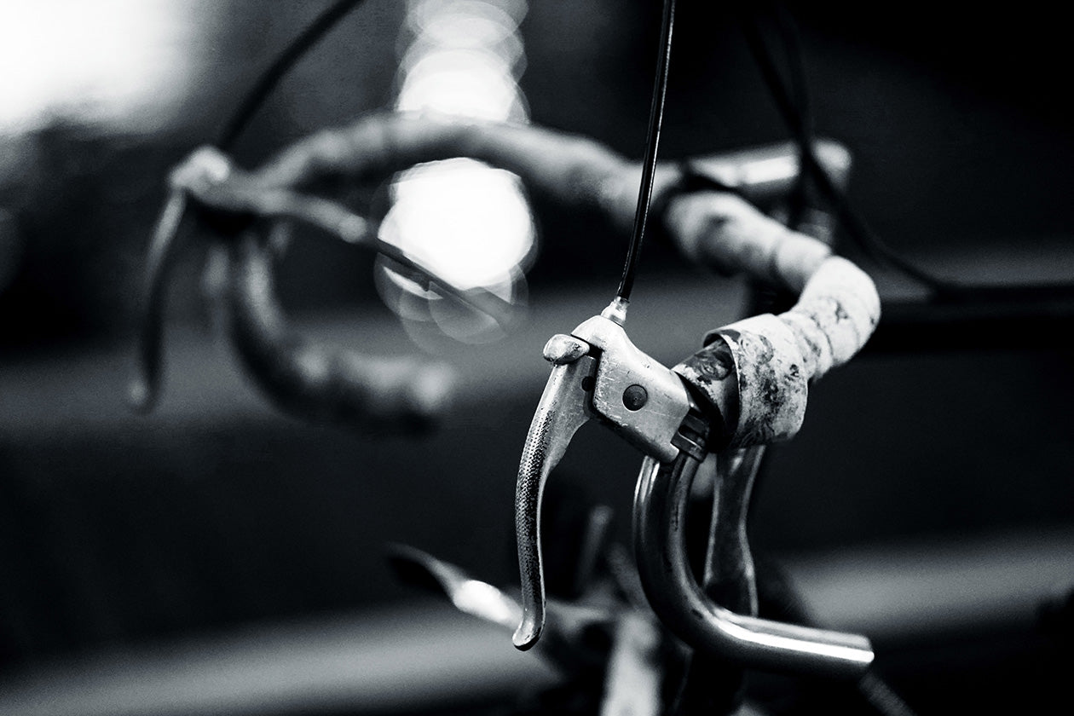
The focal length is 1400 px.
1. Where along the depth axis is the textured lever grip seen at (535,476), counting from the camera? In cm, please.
The depth is 45.8 centimeters.
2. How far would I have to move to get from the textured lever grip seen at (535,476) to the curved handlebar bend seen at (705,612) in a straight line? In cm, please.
Estimated: 8.6 centimeters.
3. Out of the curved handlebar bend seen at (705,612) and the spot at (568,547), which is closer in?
The curved handlebar bend seen at (705,612), by the look of it.
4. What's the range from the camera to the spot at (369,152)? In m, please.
Roughly 0.737 meters.
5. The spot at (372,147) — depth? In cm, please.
About 73.6 centimeters.
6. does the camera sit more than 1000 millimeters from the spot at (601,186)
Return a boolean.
false
